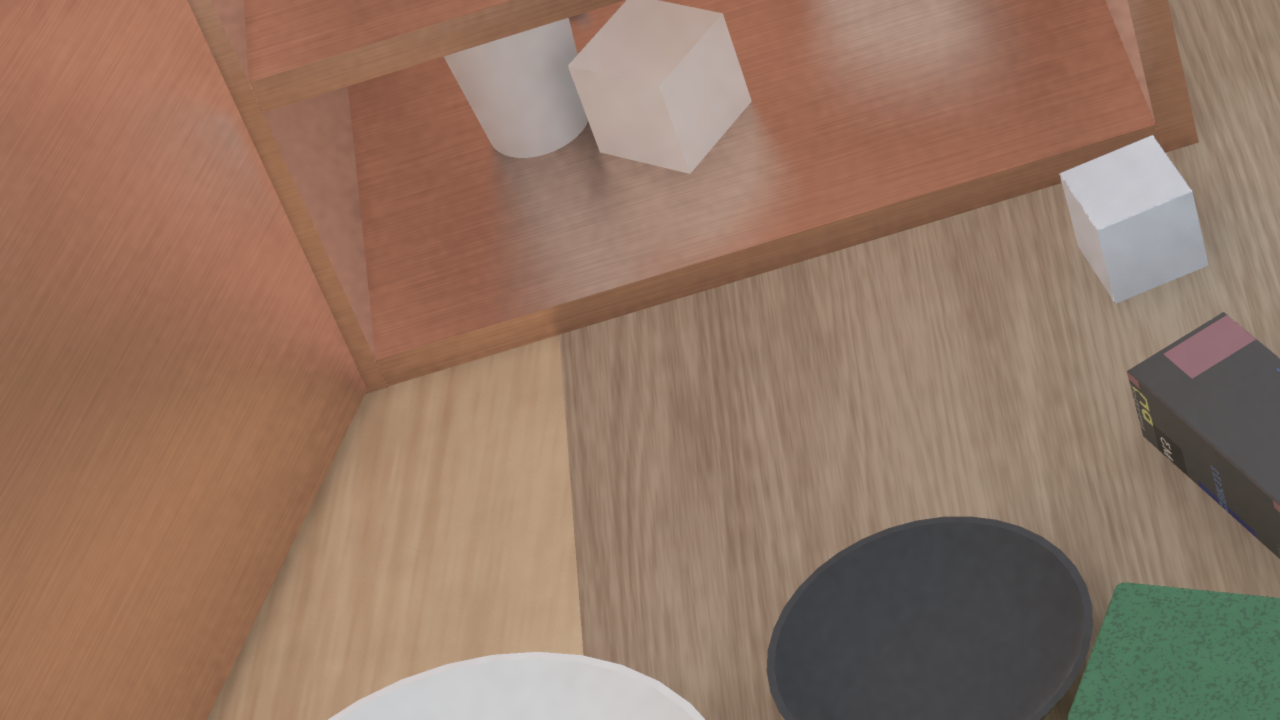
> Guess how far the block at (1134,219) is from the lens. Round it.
It's 4 ft away.
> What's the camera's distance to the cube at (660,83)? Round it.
Its depth is about 5 ft.
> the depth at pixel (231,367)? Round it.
Close to 4 ft.
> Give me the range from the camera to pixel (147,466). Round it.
Somewhere near 4 ft.
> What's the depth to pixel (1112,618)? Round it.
Its depth is about 4 ft.
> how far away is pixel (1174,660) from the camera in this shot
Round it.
The depth is 4 ft.
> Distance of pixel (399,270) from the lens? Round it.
About 5 ft from the camera.
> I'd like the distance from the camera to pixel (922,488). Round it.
I'd say 4 ft.
